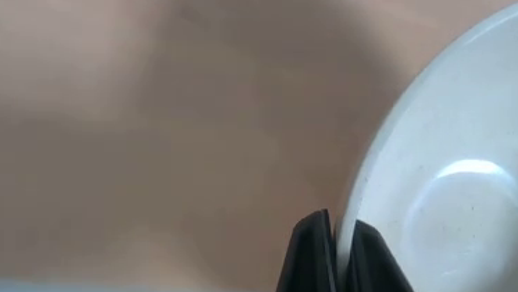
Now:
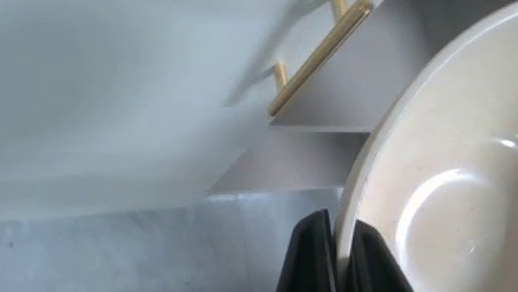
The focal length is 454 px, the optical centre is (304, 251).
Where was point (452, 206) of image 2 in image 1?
moved
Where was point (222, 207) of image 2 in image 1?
out of view
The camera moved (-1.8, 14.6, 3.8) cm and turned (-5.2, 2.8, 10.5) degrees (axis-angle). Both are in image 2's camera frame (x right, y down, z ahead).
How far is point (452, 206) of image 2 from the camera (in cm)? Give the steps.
Same point in image 1: it moved, so can't triangulate
Estimated depth ≈ 16.0 cm
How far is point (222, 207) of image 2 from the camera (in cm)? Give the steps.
Same point in image 1: out of view, so can't triangulate
Estimated depth ≈ 90.2 cm
